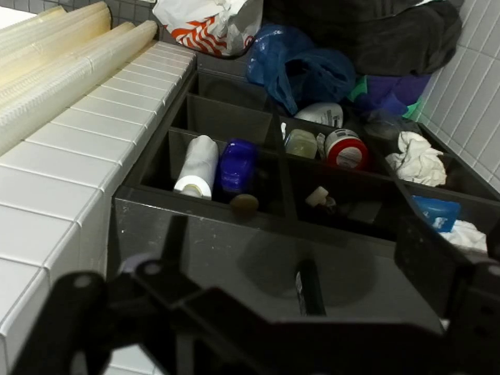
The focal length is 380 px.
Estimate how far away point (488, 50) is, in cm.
104.0
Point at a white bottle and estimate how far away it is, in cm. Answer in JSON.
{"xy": [193, 185], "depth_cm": 63.3}
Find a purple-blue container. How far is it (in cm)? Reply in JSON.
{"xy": [235, 164], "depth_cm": 77.9}
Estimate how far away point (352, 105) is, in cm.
133.8
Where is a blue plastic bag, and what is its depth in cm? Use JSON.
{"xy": [304, 73], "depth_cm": 110.4}
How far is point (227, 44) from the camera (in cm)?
115.0
